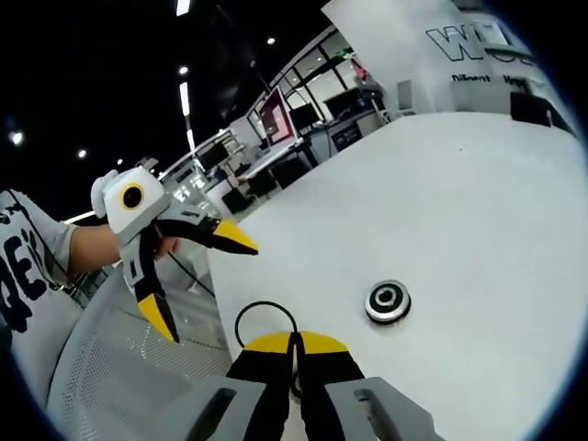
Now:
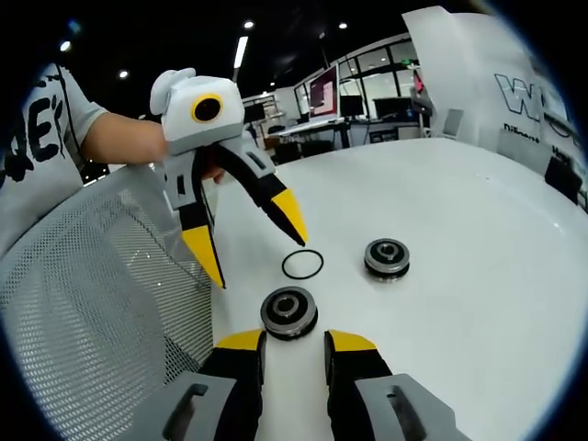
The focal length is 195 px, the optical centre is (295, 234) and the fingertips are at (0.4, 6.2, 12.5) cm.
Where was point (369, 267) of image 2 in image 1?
[372, 318]
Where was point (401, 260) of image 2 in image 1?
[402, 300]
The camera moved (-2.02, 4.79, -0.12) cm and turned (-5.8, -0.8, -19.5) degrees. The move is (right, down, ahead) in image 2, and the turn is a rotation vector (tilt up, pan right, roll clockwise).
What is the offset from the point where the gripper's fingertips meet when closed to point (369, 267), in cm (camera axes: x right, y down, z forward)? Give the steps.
Match in image 1: (372, 318)
Lens distortion: too large to triangulate
Depth: about 15.7 cm
Right of the camera: about 6.4 cm
Down from the camera: about 2.8 cm
Offset = (right, down, depth) - fingertips = (6.4, 2.8, 15.7) - (0.4, 6.2, 12.5) = (6.0, -3.4, 3.2) cm
Between the fingers? no
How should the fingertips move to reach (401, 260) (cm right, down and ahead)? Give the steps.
Match in image 1: (402, 300)
Lens distortion: too large to triangulate
Depth: about 14.6 cm
Right of the camera: about 9.0 cm
Down from the camera: about 2.2 cm
Offset = (right, down, depth) - fingertips = (9.0, 2.2, 14.6) - (0.4, 6.2, 12.5) = (8.6, -4.0, 2.1) cm
Between the fingers? no
